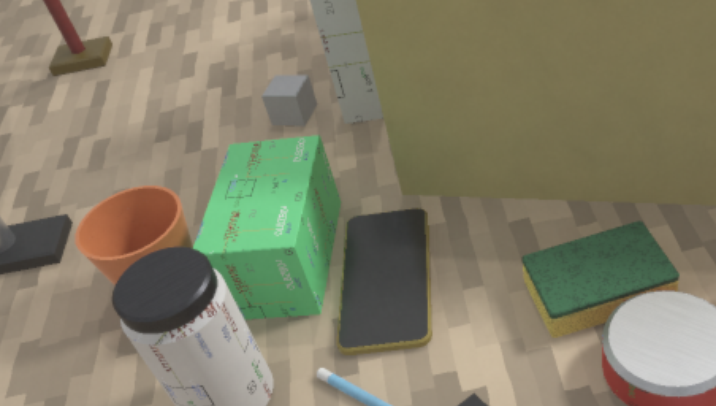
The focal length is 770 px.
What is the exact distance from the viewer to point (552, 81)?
1.855ft

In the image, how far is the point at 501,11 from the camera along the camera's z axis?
54.1 cm

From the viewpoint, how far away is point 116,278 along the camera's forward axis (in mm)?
608

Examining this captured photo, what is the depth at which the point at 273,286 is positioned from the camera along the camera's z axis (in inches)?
23.03

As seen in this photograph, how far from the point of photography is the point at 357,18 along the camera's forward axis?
71.1 cm

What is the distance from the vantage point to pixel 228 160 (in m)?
0.649

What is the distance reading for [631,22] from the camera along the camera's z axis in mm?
517

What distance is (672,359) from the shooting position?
1.509ft

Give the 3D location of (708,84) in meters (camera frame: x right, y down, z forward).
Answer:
(0.246, -0.083, 0.529)

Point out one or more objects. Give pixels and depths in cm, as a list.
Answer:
- box (273, 225): 57.6 cm
- can (669, 354): 46.3 cm
- phone (385, 283): 60.1 cm
- jar (194, 338): 47.2 cm
